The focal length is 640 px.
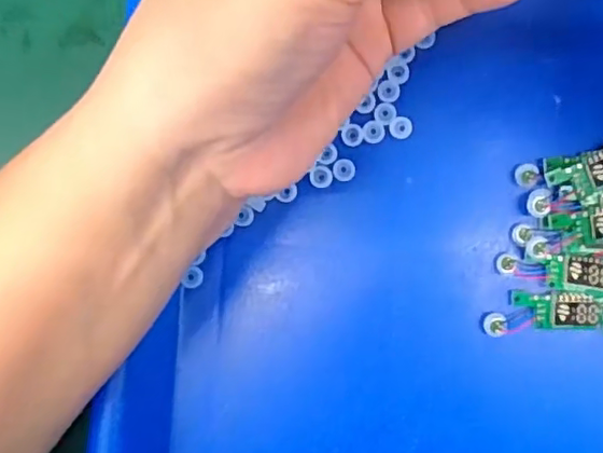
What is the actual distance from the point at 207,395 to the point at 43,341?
0.082 meters

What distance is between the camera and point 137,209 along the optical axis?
15.6cm

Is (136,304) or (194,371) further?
(194,371)

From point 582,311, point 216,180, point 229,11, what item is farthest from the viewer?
point 582,311

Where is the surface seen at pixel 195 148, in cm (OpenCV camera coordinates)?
(-2.4, -1.8, 15.0)

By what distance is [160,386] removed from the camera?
0.227 meters

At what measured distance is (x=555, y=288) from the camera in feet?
0.708

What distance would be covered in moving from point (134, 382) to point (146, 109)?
0.109 metres

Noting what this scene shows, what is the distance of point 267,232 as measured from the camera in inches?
9.15

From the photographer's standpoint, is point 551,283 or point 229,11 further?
point 551,283

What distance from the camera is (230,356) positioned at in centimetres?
23.6

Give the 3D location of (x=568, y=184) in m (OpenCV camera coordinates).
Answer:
(0.092, -0.014, 0.214)

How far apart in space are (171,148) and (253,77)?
0.084 feet

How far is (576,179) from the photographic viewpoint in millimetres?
212

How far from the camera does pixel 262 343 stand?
0.777 ft

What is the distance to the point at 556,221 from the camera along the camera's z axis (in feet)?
0.704

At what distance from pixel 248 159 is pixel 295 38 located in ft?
0.115

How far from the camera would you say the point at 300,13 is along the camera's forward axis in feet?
0.438

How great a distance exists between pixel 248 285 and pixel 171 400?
47 mm

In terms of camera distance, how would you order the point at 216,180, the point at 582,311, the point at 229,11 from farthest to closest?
the point at 582,311
the point at 216,180
the point at 229,11

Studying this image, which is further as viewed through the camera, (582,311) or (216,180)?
(582,311)

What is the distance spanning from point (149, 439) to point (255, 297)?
58mm

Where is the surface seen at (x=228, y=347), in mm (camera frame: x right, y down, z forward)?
(-26, 43, 236)
